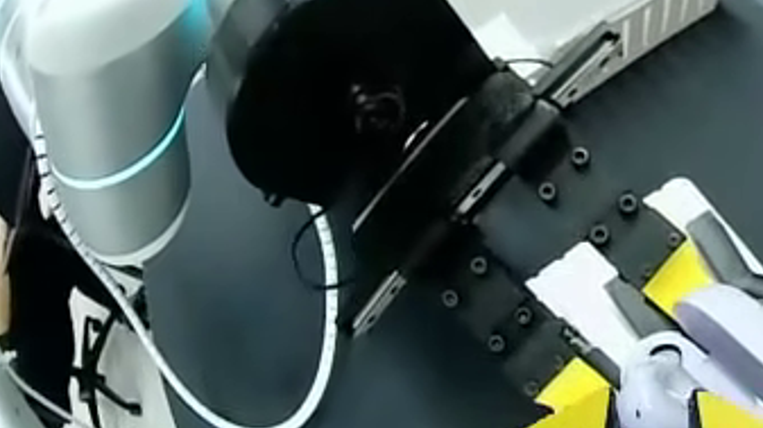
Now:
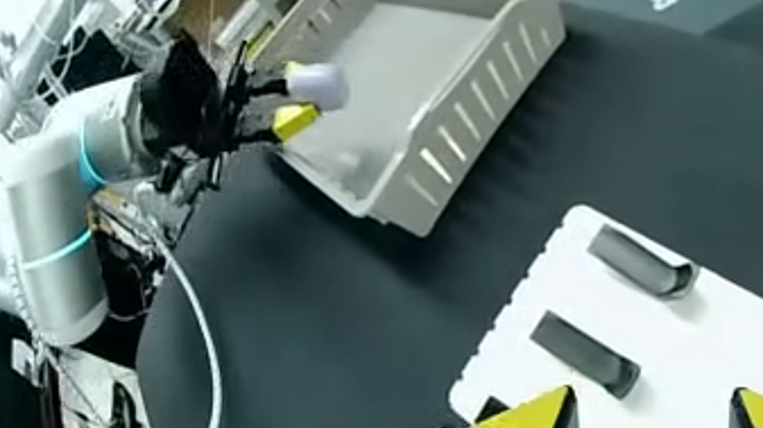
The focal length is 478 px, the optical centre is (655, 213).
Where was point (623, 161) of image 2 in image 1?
[734, 153]
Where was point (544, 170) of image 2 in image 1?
[655, 127]
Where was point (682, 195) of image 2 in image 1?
out of view
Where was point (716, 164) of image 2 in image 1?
out of view
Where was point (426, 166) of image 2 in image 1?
hidden
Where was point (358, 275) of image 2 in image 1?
hidden
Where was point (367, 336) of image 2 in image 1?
hidden
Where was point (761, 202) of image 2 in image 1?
out of view
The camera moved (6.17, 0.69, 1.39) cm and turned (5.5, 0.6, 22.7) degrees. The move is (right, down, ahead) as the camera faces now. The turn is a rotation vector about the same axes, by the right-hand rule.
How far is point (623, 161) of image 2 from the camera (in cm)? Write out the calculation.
In image 1: (734, 153)
Lens distortion: small
Corrected for the turn = (734, 153) rotated by (-5.5, -0.6, -22.7) degrees = (708, 174)
Shift in x = 708 - 623 = 85 px
Pixels from centre = 708 - 655 = 53 px
Depth = (focal length * move right - pixels from centre * move ahead) / shift = (478 * 6.17 - 53 * 1.39) / 85 = (2949.26 - 73.67) / 85 = 2875.59 / 85 = 33.8 cm
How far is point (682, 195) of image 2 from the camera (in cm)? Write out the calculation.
In image 1: out of view, so can't triangulate
Estimated depth ≈ 31.6 cm
